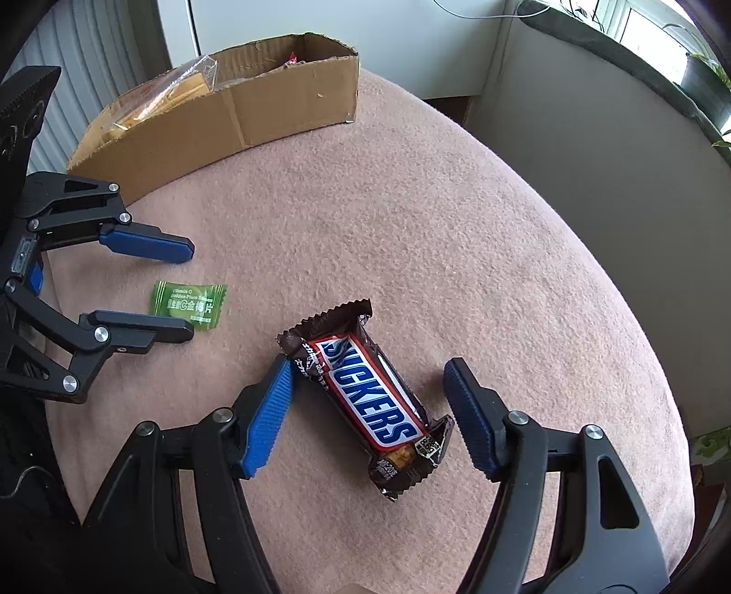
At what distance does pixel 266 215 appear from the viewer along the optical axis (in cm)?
15.5

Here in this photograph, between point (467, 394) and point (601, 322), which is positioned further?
point (601, 322)

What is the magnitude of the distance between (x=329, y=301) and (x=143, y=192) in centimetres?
17.1

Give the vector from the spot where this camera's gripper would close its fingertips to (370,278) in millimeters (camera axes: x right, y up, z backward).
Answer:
(1, 42, -9)

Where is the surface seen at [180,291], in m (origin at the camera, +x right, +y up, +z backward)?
(-0.095, -0.001, -0.121)

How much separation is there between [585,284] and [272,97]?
24.5cm

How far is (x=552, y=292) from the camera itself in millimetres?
141

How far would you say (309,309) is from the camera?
0.423 feet

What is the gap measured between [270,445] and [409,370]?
0.217ft

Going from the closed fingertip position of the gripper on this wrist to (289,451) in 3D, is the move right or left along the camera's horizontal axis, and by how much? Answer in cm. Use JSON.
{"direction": "left", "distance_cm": 3.3}

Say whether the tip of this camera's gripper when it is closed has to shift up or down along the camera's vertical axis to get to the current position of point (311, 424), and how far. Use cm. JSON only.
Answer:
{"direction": "down", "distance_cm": 1.9}

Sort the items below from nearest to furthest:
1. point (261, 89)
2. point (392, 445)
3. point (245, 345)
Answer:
point (392, 445), point (245, 345), point (261, 89)

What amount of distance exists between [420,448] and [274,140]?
22.0 cm

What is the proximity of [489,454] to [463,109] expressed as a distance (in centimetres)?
79.6

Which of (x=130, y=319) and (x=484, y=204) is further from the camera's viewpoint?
(x=484, y=204)

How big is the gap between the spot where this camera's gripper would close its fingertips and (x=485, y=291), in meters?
0.071

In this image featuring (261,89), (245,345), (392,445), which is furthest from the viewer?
(261,89)

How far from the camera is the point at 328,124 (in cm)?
19.8

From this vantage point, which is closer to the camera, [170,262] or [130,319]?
[130,319]

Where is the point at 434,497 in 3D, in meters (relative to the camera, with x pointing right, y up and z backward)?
(0.028, -0.087, -0.092)

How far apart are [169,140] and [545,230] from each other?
26.3 centimetres

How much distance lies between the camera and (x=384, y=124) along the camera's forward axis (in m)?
0.207

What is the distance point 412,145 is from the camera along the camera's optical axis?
194 mm

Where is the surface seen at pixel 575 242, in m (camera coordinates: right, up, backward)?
(0.151, 0.034, -0.161)

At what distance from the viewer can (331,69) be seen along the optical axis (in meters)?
0.152

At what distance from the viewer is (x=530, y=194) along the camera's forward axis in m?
0.180

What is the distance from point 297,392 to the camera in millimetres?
111
